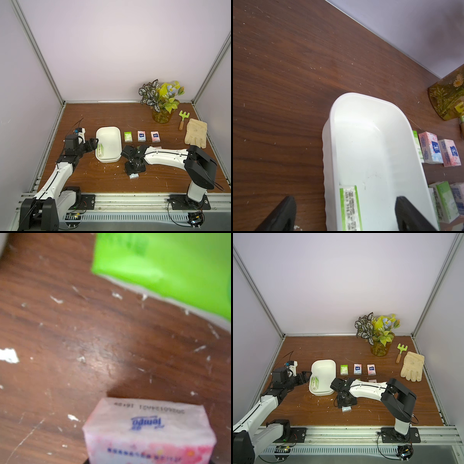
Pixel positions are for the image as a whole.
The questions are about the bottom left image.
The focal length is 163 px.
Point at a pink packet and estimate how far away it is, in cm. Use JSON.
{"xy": [149, 445], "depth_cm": 6.4}
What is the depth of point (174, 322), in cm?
7.1
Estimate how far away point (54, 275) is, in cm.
7.0
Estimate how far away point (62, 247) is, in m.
0.065
